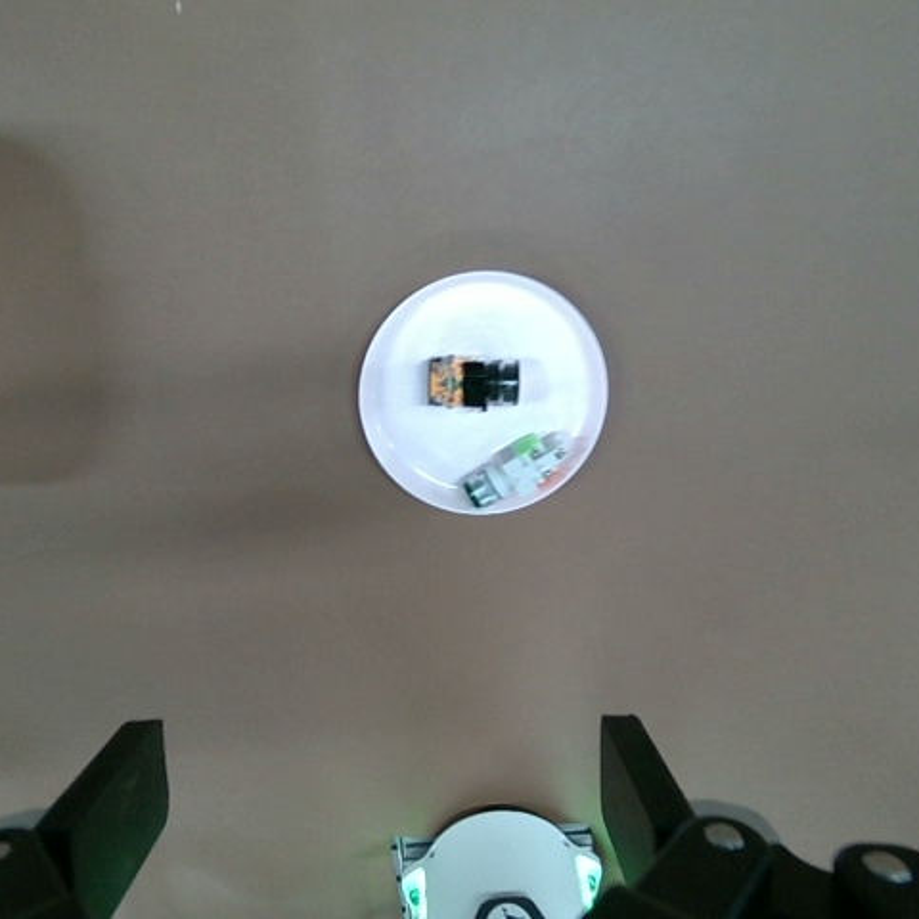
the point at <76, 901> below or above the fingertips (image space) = below
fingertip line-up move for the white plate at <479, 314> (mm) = right 51, then up 123
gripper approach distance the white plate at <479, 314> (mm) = 404
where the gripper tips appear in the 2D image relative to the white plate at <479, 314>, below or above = below
